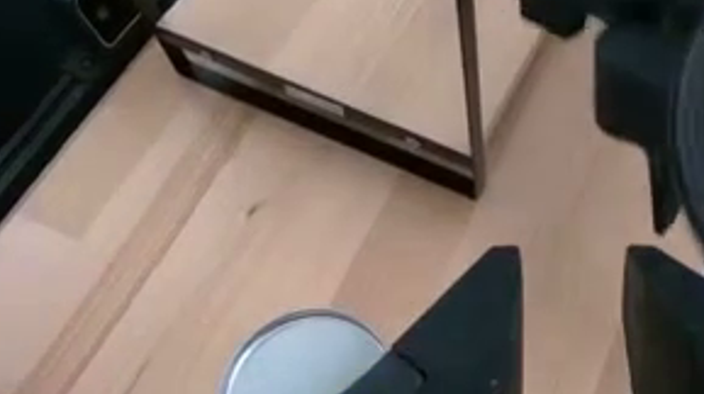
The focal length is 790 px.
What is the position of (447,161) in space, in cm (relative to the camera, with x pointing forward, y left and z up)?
(41.3, -5.1, 1.9)

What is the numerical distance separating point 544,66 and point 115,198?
25.5 centimetres

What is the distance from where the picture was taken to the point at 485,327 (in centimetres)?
7.7

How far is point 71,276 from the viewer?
451mm

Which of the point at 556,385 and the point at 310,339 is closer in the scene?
the point at 310,339

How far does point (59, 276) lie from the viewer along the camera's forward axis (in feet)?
1.482

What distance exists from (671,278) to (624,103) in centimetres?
14.0

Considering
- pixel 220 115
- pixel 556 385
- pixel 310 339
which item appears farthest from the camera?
pixel 220 115

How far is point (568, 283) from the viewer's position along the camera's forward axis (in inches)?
15.82

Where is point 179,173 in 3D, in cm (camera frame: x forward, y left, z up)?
(46.8, 9.4, 1.4)

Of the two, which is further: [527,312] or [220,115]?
[220,115]

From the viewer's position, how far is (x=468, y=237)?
0.422 metres

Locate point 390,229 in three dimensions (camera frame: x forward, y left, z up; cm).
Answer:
(43.2, -2.3, -1.7)

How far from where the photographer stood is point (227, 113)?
481mm

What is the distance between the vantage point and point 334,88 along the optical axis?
423 mm

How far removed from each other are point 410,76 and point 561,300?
0.464 feet

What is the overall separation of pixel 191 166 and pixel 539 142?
197 mm

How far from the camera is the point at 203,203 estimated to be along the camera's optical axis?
18.00 inches

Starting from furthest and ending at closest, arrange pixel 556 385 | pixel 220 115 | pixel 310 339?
pixel 220 115 > pixel 556 385 > pixel 310 339

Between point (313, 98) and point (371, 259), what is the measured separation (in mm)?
91

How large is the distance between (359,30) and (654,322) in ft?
1.200

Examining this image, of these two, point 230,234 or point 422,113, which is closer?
point 422,113

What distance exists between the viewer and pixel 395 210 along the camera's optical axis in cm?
43.6
